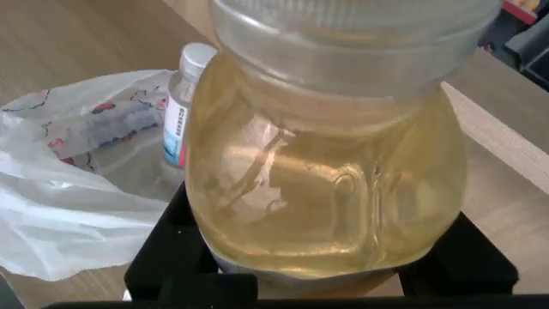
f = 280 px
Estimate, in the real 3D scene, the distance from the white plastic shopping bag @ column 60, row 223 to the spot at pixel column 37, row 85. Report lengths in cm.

~26.7 centimeters.

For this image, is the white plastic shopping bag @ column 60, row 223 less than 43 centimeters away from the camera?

Yes.

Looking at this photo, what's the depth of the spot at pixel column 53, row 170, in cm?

~25.1 centimeters.

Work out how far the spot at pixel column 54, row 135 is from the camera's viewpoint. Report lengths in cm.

~32.8 centimeters.

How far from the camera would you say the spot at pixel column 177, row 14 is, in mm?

~641 millimeters.

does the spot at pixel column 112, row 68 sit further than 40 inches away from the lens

No.

